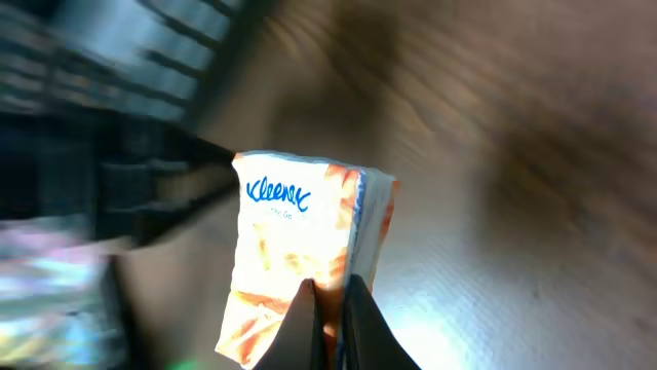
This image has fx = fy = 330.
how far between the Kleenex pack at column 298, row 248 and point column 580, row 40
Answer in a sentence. Between the Kleenex pack at column 298, row 248 and point column 580, row 40, the distance is 194 mm.
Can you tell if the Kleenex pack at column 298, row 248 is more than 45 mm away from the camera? yes
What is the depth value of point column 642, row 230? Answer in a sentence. Point column 642, row 230 is at a depth of 150 mm.
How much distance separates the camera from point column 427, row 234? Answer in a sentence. The range from the camera to point column 427, row 234 is 214 mm.
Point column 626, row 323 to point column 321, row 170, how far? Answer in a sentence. distance from point column 626, row 323 to point column 321, row 170 is roughly 161 mm
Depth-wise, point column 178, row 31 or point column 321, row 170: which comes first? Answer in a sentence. Comparing how far point column 178, row 31 and point column 321, row 170 are from the camera, the nearer is point column 321, row 170.
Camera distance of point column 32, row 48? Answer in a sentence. Measured from the camera, point column 32, row 48 is 254 mm away.
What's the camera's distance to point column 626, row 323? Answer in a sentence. The camera is separated from point column 626, row 323 by 148 mm.
